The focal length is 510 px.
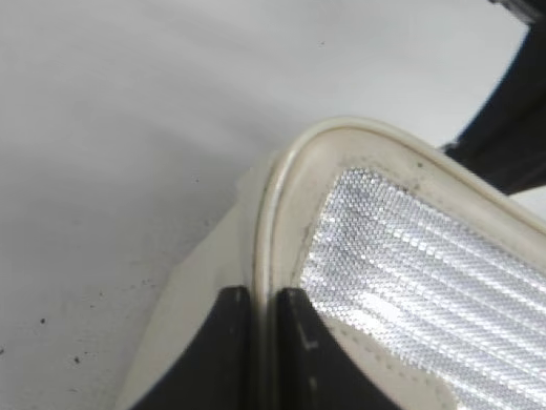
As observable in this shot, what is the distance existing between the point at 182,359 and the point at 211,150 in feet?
0.66

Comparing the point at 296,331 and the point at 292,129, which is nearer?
the point at 296,331

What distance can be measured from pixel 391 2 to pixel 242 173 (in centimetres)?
17.0

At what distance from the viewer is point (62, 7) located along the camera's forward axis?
27.3 cm

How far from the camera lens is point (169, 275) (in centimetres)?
25.5

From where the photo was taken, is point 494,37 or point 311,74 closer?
point 311,74

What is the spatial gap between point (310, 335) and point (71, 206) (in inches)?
7.36

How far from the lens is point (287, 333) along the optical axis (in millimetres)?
97

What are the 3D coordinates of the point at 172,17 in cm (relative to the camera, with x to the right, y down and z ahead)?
(-5.8, -10.9, 29.4)

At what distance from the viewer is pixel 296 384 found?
82 mm

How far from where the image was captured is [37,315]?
9.12 inches

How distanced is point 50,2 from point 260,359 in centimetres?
24.8

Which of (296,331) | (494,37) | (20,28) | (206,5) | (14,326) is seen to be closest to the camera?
(296,331)

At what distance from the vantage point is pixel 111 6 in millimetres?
283

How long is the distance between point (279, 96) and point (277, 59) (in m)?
0.03

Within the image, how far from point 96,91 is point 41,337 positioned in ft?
0.41

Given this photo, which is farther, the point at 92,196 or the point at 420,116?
the point at 420,116

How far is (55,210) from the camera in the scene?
0.805ft

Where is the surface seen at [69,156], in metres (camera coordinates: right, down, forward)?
(-0.102, -0.024, 0.254)

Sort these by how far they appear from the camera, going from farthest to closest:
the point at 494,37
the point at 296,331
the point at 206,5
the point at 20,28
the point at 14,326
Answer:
the point at 494,37 → the point at 206,5 → the point at 20,28 → the point at 14,326 → the point at 296,331

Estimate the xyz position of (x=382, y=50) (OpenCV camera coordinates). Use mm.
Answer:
(71, -101, 338)

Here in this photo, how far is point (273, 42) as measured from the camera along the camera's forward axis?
312 millimetres

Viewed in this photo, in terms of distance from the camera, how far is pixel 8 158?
0.24 meters
